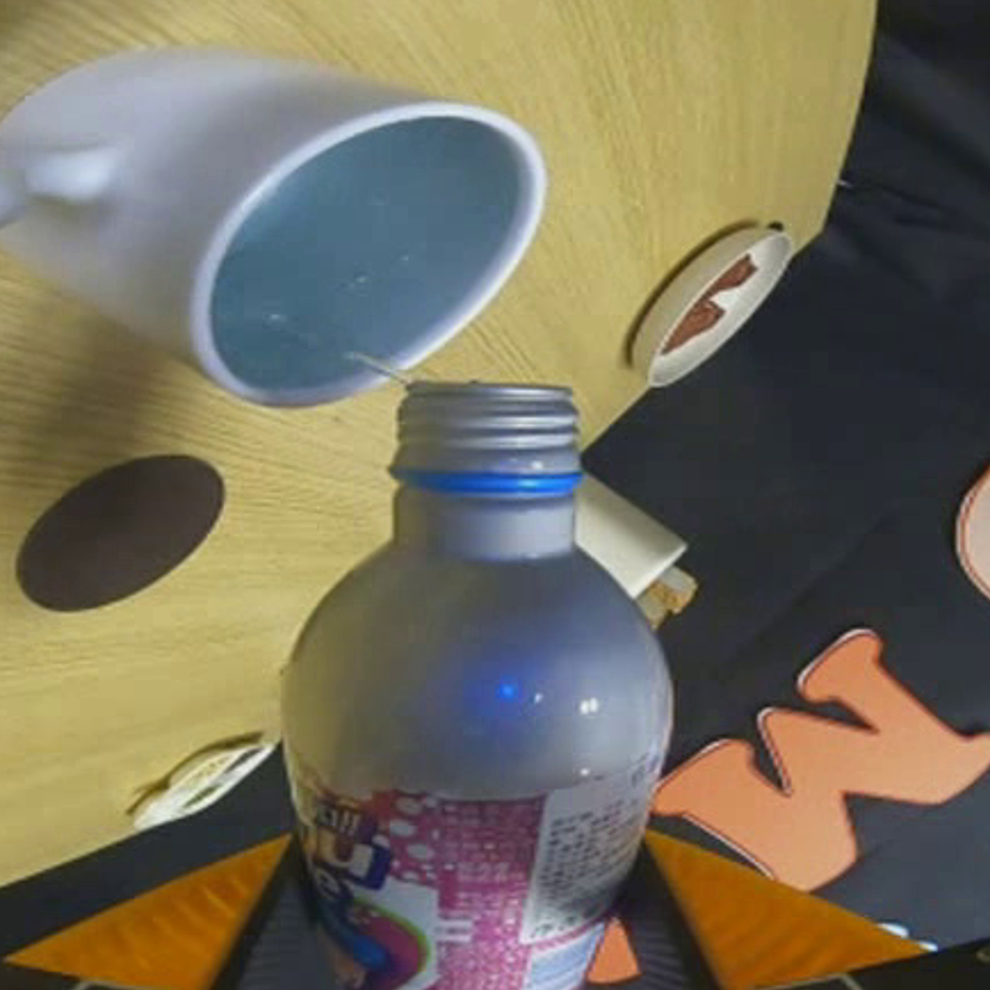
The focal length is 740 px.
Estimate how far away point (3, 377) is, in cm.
18.9
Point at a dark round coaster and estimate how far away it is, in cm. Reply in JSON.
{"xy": [122, 530], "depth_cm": 28.8}
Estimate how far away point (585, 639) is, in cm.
10.7
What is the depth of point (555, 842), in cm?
10.7
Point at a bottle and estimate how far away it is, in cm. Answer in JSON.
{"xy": [477, 735], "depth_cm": 10.0}
